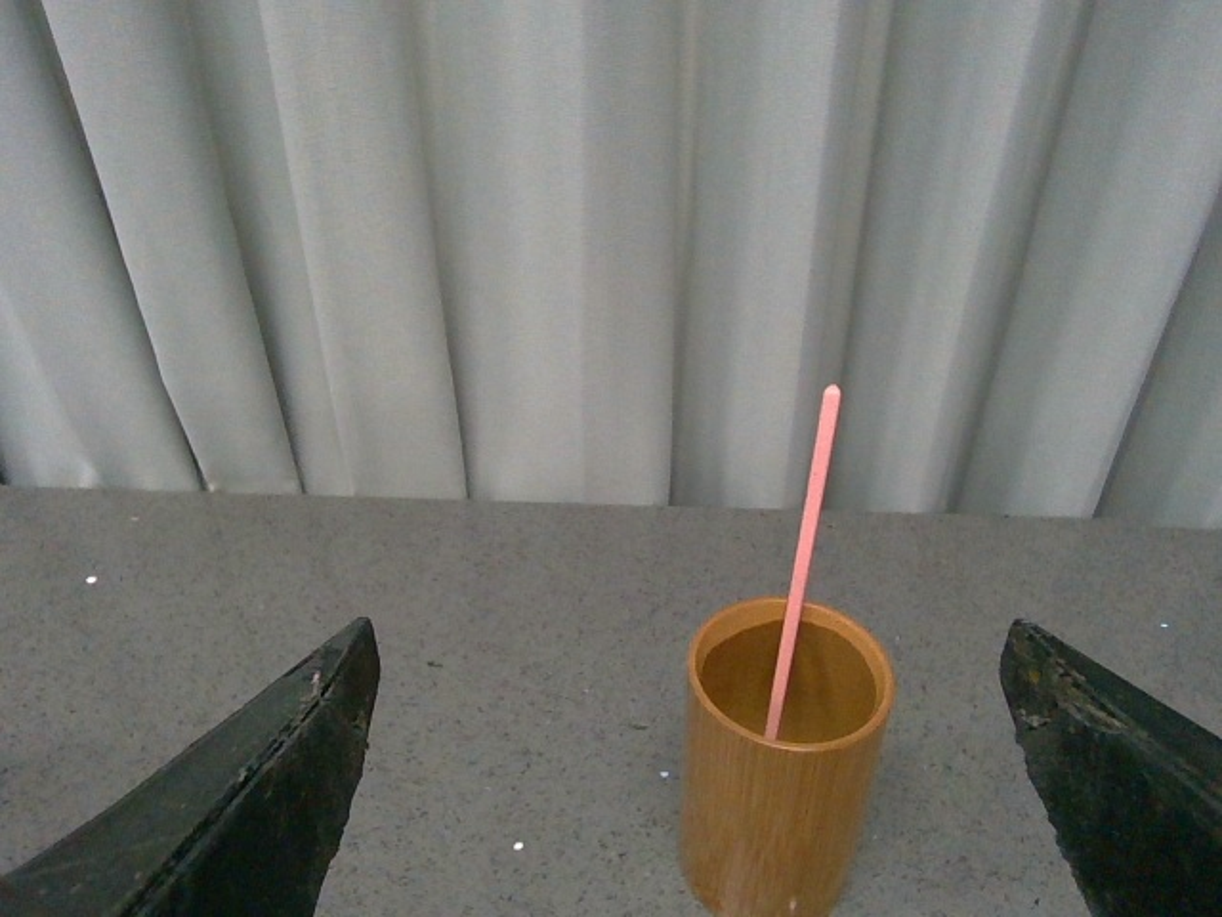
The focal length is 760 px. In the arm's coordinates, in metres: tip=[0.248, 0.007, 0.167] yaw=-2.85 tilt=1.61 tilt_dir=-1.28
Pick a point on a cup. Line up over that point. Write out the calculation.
Cup: pixel (774, 810)
Where the gripper would land: below the image
Error right in the image ≈ 0.047 m
Error up in the image ≈ 0.116 m
Image right, in the arm's axes = (cos(yaw), sin(yaw)) = (cos(-2.85), sin(-2.85)) = (-0.958, -0.287)
Image up, in the arm's axes = (-sin(yaw), cos(yaw)) = (0.287, -0.958)
Move = error right * image right + error up * image up = 0.047 * (-0.958, -0.287) + 0.116 * (0.287, -0.958) = (-0.012, -0.125) m
Target = tip + move = (0.248, 0.007) + (-0.012, -0.125) = (0.236, -0.118) m
Distance to move = sqrt((-0.012)^2 + (-0.125)^2) = 0.126 m
Lined up to begin with (within 0.02 m)? 0.126 >= 0.02, so no
